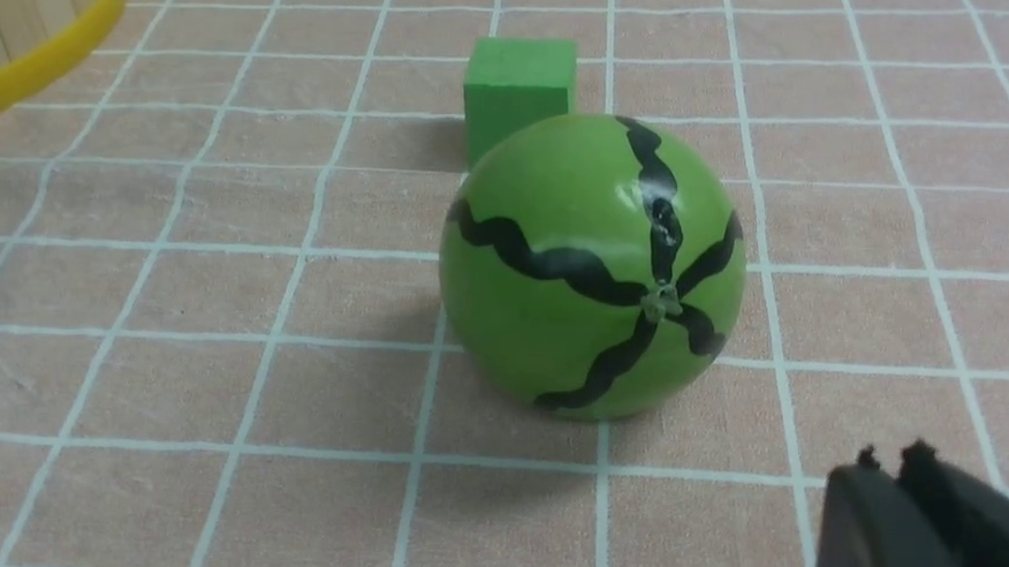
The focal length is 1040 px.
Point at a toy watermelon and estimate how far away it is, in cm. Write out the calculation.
Pixel: (590, 246)
Opposite edges: (440, 267), (744, 267)
Apparent span = 744 - 440 = 304 px
True span ≈ 7.5 cm
Depth = focal length * true span / apparent span = 1040 * 7.5 / 304 = 25.7 cm
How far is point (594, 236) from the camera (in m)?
0.234
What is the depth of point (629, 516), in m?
0.263
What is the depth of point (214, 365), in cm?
30.9
